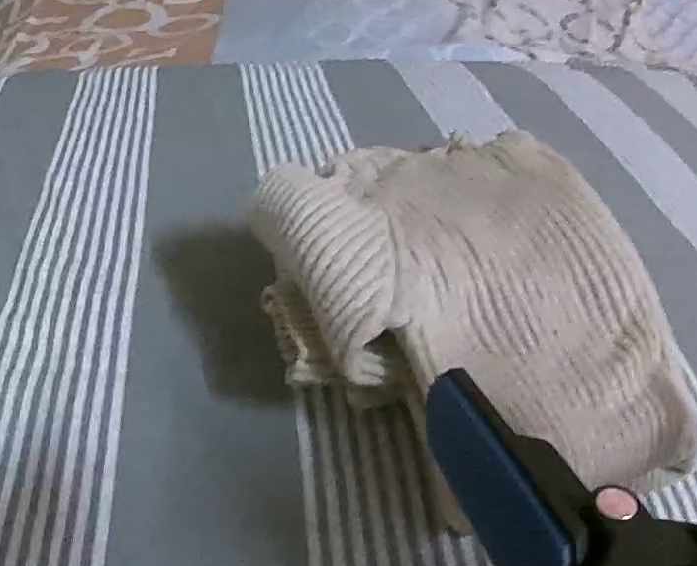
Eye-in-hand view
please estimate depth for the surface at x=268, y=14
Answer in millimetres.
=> about 1159 mm
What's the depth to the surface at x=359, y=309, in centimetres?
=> about 26 cm
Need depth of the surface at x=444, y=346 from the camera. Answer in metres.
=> about 0.27 m
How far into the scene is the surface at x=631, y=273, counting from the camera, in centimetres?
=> about 32 cm
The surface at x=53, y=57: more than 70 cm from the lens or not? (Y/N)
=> Y
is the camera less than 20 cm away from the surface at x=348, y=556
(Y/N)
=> N
